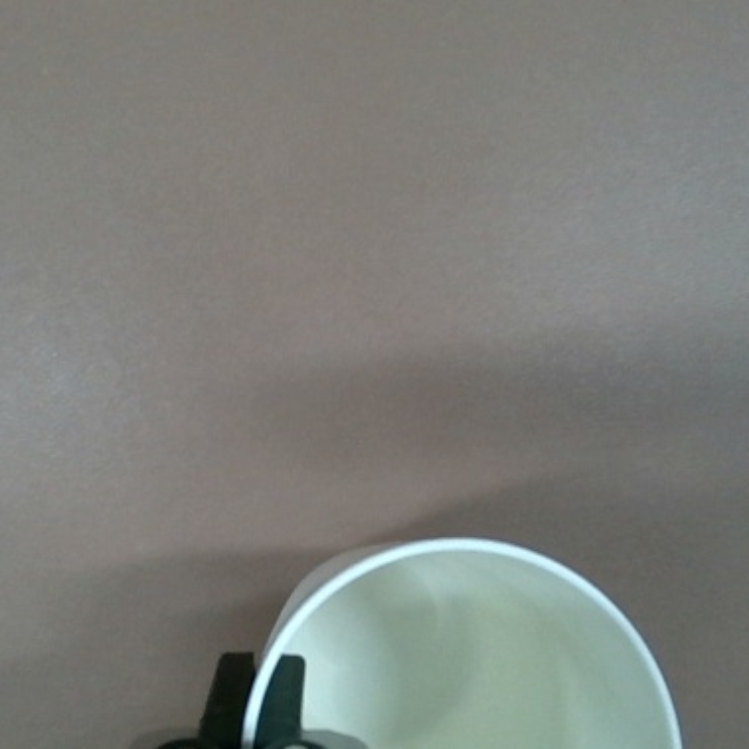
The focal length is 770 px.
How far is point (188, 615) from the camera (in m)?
0.23
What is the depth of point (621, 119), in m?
0.23
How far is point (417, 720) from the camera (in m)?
0.20
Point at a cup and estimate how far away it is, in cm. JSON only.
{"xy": [465, 651], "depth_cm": 18.8}
